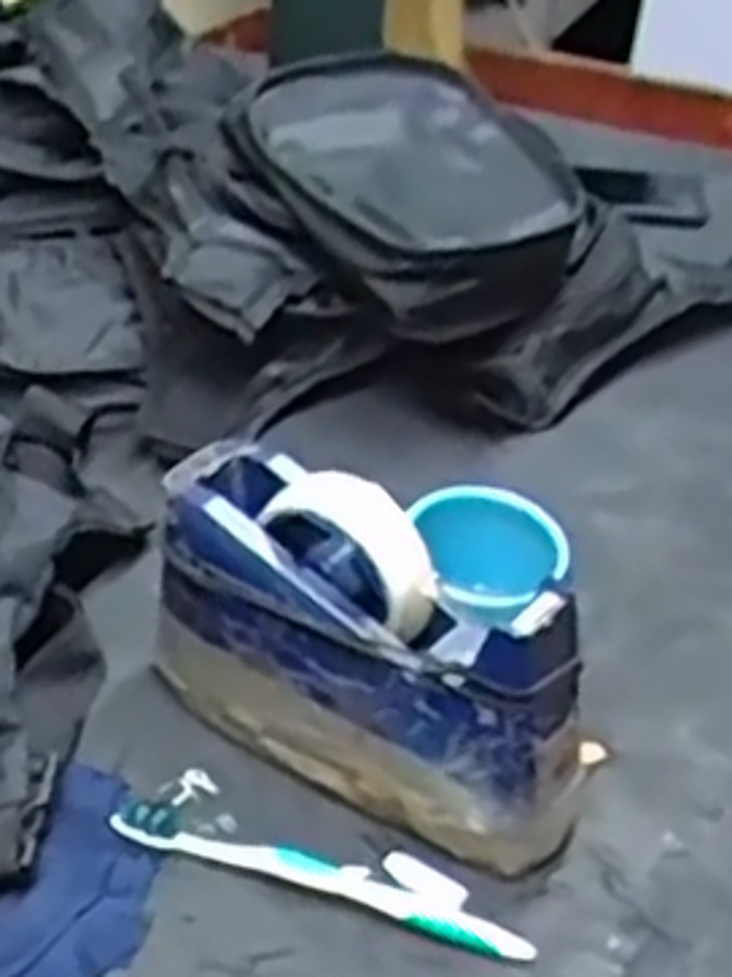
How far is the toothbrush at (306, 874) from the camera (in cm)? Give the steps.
Opposite edges: (109, 815), (537, 950)
Physical size parallel to the image plane ~ 18.7 cm
Apparent size = sqrt((537 - 109)**2 + (950 - 815)**2) = 449 px
Focal length ~ 1530 px
Depth = focal length * physical size / apparent size = 1530 * 18.7 / 449 = 63.7 cm
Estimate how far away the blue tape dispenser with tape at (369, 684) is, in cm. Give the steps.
Opposite edges: (161, 552), (580, 746)
Physical size parallel to the image plane ~ 20.2 cm
Apparent size = sqrt((580 - 161)**2 + (746 - 552)**2) = 462 px
Depth = focal length * physical size / apparent size = 1530 * 20.2 / 462 = 66.9 cm
